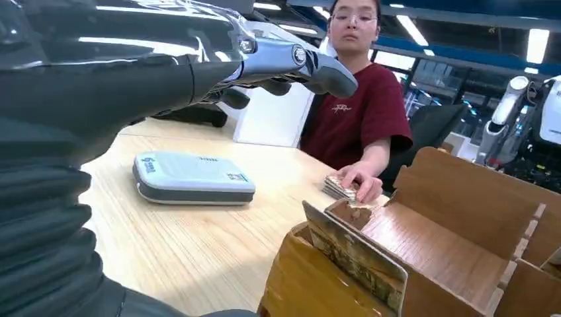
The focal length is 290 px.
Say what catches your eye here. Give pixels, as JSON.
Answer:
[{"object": "sensor", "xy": [192, 176]}]

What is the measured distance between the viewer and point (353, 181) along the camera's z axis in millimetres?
507
